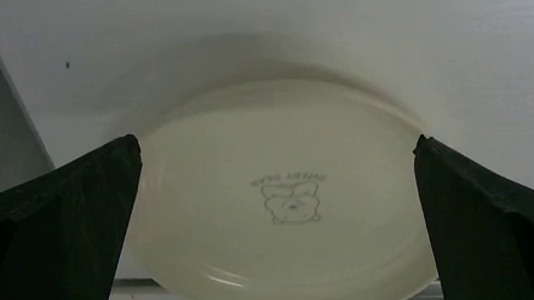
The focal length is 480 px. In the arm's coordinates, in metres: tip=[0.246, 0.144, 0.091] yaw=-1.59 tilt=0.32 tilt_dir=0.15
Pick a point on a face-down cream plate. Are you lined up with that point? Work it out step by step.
Face-down cream plate: pixel (281, 259)
Spot straight below the gripper: (292, 31)
Offset right in the picture: about -0.010 m
Offset up in the picture: about -0.169 m
Picture right, in the arm's axes = (cos(yaw), sin(yaw)) = (cos(-1.59), sin(-1.59)) = (-0.019, -1.000)
Picture up, in the arm's axes = (-sin(yaw), cos(yaw)) = (1.000, -0.019)
Move = offset right * picture right + offset up * picture up = -0.010 * (-0.019, -1.000) + (-0.169) * (1.000, -0.019) = (-0.169, 0.013) m
Target = tip + move = (0.246, 0.144) + (-0.169, 0.013) = (0.077, 0.157) m
Distance to move = sqrt((-0.169)^2 + 0.013^2) = 0.169 m
Lined up (within 0.02 m)? 0.169 >= 0.02, so no
